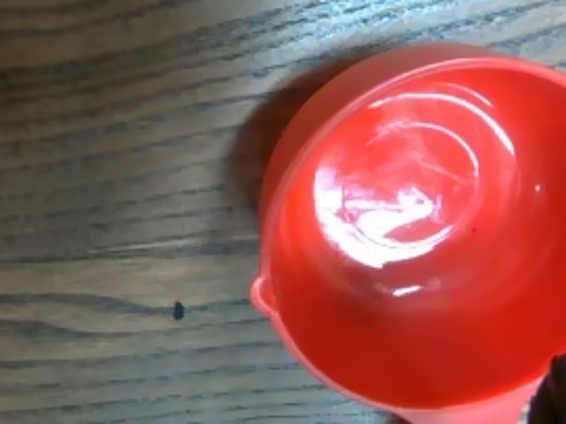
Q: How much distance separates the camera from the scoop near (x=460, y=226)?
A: 13.8 cm, roughly.
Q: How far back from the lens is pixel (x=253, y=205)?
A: I'd estimate 13.8 cm.
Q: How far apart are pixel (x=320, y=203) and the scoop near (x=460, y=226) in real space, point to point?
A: Best guess: 2.9 cm.
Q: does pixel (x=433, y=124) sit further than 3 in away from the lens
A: yes
